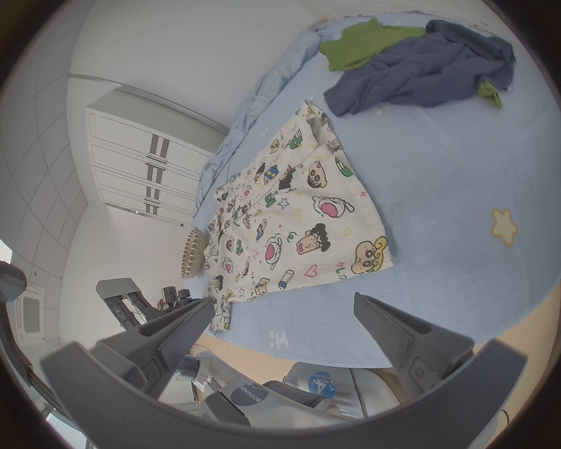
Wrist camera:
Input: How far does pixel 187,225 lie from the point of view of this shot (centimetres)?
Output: 241.5
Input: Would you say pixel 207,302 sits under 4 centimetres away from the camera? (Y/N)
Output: N
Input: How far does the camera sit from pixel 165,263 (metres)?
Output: 2.405
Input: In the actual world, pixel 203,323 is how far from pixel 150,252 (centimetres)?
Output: 317.8
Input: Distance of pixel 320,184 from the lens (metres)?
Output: 0.241
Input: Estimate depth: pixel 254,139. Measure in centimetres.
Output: 59.5
